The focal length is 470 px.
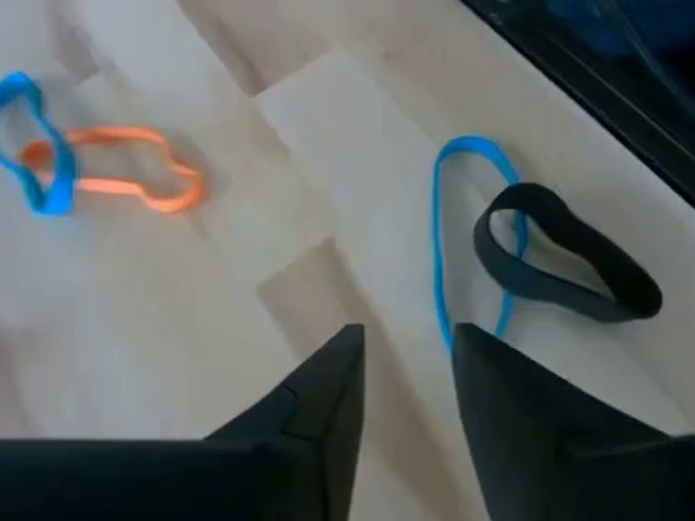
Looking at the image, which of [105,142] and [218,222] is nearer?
[218,222]

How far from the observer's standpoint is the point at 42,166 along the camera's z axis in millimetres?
190

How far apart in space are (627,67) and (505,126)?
51 mm

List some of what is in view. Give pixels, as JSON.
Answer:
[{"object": "wider black rubber band", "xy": [565, 261]}]

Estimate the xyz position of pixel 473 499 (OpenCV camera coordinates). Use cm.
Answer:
(3.5, 6.6, 12.7)

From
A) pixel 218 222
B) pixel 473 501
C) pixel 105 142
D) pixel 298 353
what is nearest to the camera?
pixel 473 501

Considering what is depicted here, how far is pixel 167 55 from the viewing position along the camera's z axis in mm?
202

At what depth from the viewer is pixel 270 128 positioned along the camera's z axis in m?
0.18

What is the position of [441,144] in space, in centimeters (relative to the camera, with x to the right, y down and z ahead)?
(3.4, -4.1, 16.7)

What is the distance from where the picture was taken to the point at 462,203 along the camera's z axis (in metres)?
0.16

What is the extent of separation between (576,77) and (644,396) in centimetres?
11.3

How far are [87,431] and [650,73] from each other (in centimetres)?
22.6

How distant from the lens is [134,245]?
0.567 ft

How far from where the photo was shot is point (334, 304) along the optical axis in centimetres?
15.3

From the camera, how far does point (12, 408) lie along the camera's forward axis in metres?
0.16

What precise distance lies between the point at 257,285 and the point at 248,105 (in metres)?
0.07

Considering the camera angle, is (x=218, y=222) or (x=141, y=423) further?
(x=218, y=222)

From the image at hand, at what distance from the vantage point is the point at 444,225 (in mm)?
156
